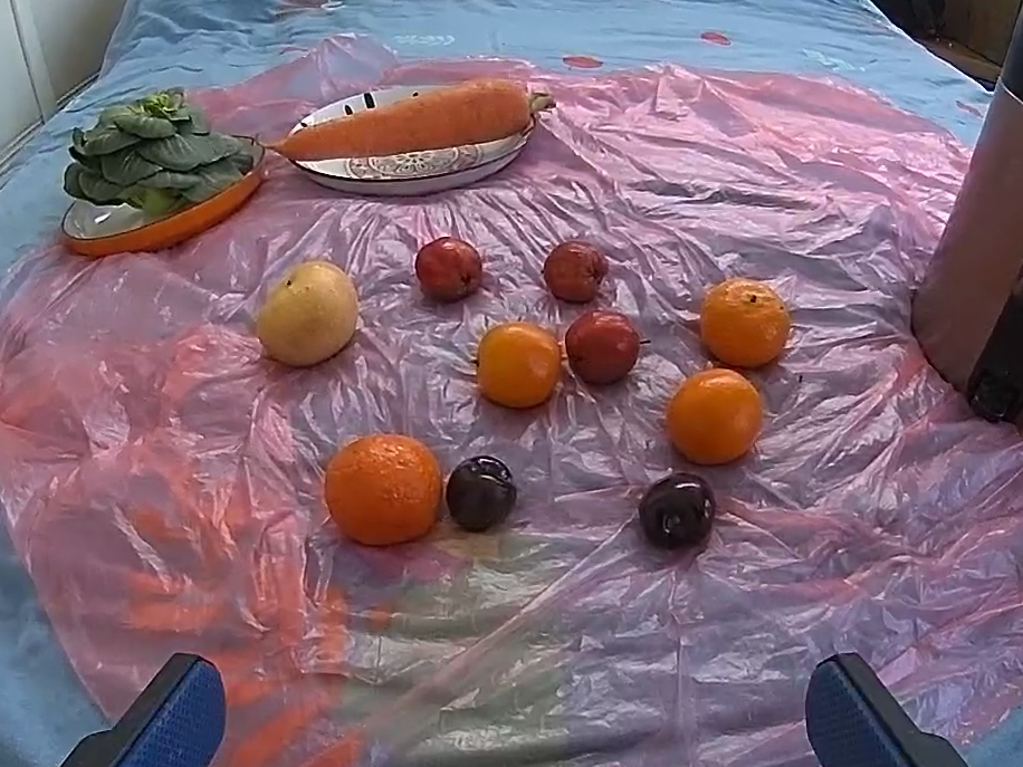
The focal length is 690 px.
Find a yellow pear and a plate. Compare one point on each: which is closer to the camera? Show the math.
Yellow pear: pixel (307, 310), depth: about 30.6 cm
Plate: pixel (433, 168), depth: about 45.0 cm
Depths: 30.6 < 45.0
Answer: yellow pear
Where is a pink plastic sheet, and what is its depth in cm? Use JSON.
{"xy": [619, 622], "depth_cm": 22.8}
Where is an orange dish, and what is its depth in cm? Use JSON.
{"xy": [166, 229], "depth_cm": 40.7}
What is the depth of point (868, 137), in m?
0.508
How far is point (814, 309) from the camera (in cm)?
33.5
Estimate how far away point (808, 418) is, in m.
0.289
